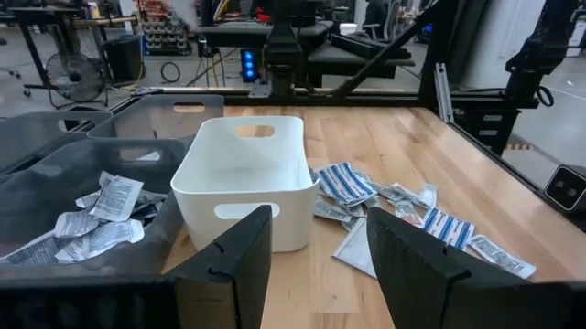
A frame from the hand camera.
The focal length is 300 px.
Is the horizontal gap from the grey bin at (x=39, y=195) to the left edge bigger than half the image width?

no

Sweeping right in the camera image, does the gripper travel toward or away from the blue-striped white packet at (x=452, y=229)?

toward

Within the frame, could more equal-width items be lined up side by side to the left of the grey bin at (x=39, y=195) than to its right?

no

